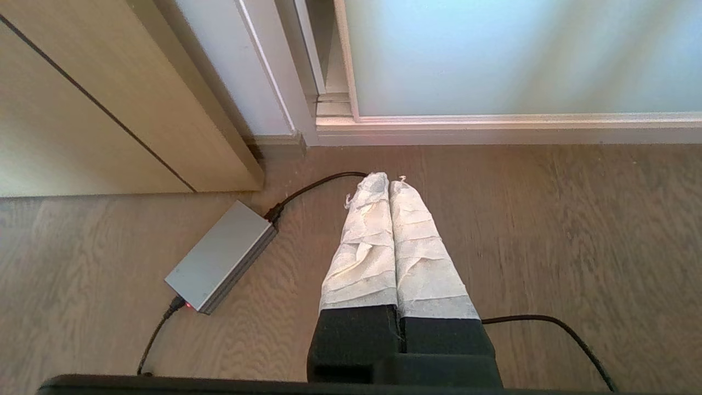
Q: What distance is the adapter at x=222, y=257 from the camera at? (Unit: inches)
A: The camera is 27.1 in from the adapter at x=222, y=257.
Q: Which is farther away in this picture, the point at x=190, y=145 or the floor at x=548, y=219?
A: The floor at x=548, y=219 lies farther out.
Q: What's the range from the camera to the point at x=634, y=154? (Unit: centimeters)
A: Depth: 78.4 cm.
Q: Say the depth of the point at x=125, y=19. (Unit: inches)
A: The camera is 15.3 in from the point at x=125, y=19.
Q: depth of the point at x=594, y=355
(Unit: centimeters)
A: Roughly 62.6 cm.
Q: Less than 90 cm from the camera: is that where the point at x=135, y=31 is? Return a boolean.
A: True
